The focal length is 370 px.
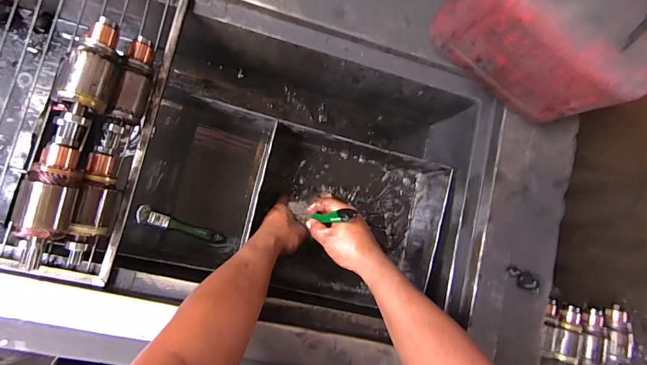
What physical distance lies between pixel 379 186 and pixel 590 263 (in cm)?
48.6

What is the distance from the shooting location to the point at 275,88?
0.783 meters

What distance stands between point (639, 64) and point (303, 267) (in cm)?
57.3

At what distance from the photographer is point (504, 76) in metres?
0.536

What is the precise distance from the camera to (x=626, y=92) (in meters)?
0.445

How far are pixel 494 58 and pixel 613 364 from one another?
25.30 inches

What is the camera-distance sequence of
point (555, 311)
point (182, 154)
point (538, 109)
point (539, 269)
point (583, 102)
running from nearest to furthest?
1. point (583, 102)
2. point (538, 109)
3. point (539, 269)
4. point (555, 311)
5. point (182, 154)

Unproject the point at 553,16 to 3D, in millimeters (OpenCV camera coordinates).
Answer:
(256, -185, 424)

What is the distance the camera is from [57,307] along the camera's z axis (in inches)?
28.71

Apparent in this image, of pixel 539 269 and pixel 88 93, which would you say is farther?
pixel 539 269

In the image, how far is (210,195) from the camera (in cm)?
76.9

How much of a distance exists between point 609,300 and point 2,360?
1.382 m

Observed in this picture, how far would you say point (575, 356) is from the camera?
2.343ft

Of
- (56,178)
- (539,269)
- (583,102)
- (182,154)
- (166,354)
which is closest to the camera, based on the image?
(166,354)

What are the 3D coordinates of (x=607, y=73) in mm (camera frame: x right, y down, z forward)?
(327, -126, 443)

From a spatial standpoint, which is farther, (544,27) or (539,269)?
(539,269)

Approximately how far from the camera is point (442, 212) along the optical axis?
680 millimetres

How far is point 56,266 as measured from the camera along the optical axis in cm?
47.6

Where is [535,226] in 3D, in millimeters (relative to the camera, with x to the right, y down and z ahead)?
(341, 71, 617)

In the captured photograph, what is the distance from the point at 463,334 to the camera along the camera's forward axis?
47.1 cm

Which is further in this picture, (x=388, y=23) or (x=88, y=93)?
(x=388, y=23)

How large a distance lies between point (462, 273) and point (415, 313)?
16.6cm

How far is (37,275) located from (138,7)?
40.0 centimetres
